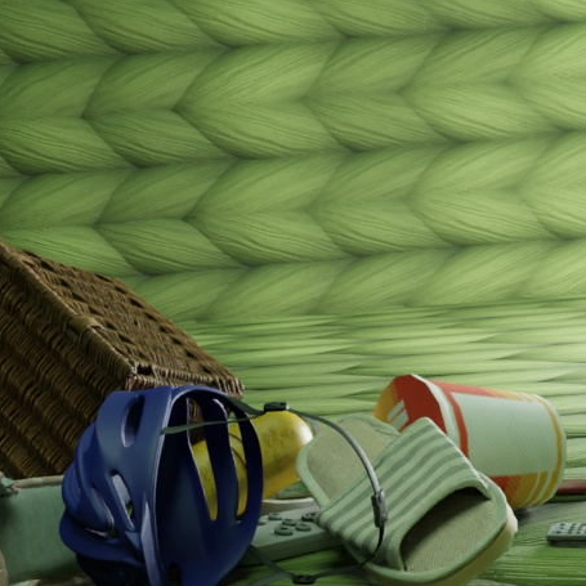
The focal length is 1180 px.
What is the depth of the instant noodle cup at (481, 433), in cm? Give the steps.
Edges: (392, 379), (559, 487)
Physical size ≈ 16.2 cm
Size in the image = √((559 - 392)² + (487 - 379)²) = 199 px
Distance from the camera = focal length × physical size / size in the image = 1180 × 16.2 / 199 = 96.1 cm
